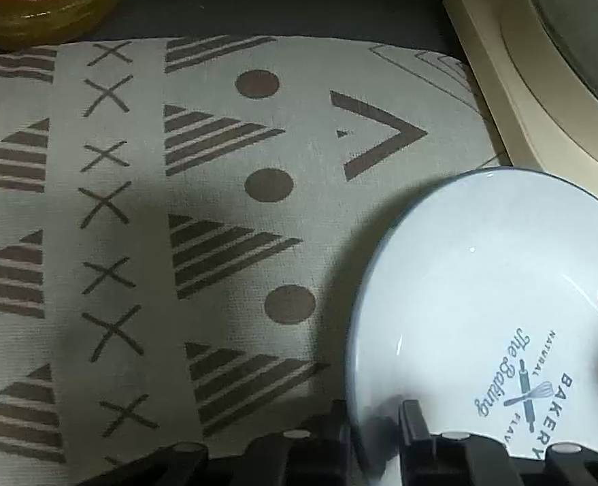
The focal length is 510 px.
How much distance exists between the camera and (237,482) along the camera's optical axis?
0.081 meters

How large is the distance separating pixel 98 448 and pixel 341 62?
183mm

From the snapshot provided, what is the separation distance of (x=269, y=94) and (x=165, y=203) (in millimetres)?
64

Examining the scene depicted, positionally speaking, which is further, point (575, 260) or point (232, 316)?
point (575, 260)

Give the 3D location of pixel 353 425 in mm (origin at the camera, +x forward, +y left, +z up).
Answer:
(134, -14, -51)

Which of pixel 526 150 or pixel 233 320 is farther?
pixel 526 150

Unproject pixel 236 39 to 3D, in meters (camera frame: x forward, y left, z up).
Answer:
(0.209, 0.029, 0.089)

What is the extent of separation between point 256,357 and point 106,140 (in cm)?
9.7

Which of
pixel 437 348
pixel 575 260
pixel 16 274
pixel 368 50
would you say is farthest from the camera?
pixel 368 50

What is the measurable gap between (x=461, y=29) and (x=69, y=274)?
0.715 ft

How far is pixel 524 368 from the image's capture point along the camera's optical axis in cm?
18.4

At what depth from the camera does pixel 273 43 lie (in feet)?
0.699

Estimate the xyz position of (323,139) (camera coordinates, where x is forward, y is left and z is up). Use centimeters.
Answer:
(20.2, -0.9, 4.2)

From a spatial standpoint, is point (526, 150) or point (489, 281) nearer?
point (489, 281)

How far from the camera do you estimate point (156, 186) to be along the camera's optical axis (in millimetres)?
179

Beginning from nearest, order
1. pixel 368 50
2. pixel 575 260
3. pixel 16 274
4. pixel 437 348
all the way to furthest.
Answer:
pixel 16 274 → pixel 437 348 → pixel 575 260 → pixel 368 50

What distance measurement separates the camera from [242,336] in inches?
6.56

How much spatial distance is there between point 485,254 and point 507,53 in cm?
11.4

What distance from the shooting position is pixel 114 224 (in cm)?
17.0

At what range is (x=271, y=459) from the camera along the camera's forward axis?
0.295 ft

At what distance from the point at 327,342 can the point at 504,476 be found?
100 millimetres

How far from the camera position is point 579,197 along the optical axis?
189 millimetres

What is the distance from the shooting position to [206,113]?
0.636 ft
